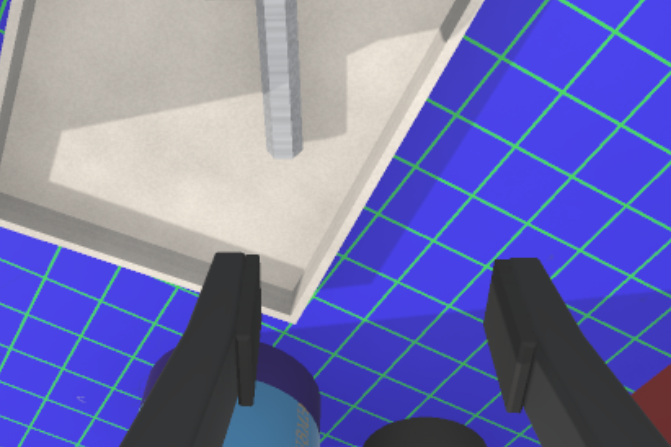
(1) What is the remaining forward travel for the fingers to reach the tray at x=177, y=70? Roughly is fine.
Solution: About 70 mm
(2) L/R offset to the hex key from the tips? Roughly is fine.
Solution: Left by 19 mm
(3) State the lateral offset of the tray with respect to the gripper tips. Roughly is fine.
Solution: Left by 43 mm
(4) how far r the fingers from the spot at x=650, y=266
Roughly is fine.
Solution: About 122 mm
